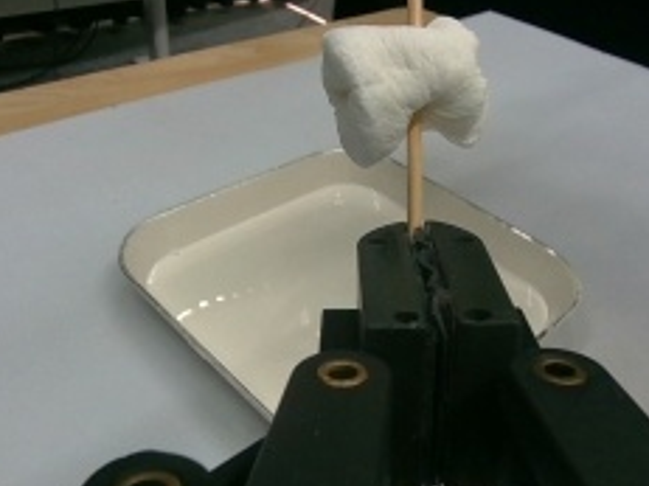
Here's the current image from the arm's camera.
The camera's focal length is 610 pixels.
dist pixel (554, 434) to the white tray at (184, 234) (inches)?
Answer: 9.1
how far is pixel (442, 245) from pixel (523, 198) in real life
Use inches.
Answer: 10.0
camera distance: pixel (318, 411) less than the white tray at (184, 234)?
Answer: Yes
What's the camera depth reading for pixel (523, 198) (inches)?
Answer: 13.2
